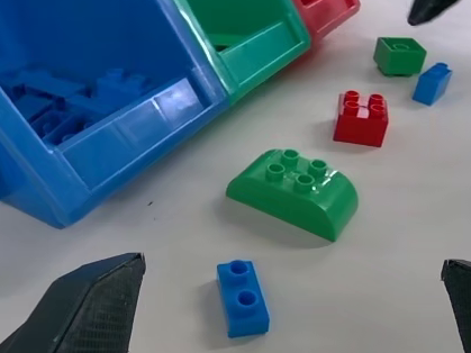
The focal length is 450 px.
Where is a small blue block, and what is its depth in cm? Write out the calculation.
Position in the image: (244, 302)
Endpoints: (237, 261), (250, 335)
Span in the image = √((250 - 237)² + (335 - 261)²) = 75 px
Physical span ≈ 3.3 cm
Distance = focal length × physical span / span in the image = 450 × 3.3 / 75 = 19.8 cm
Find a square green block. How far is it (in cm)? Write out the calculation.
Position in the image: (399, 56)
Endpoints: (374, 56), (425, 56)
Span in the image = 425 - 374 = 51 px
Physical span ≈ 4.2 cm
Distance = focal length × physical span / span in the image = 450 × 4.2 / 51 = 37.1 cm
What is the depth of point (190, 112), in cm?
24.4
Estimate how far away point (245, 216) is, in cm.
24.1
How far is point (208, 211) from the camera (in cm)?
24.3
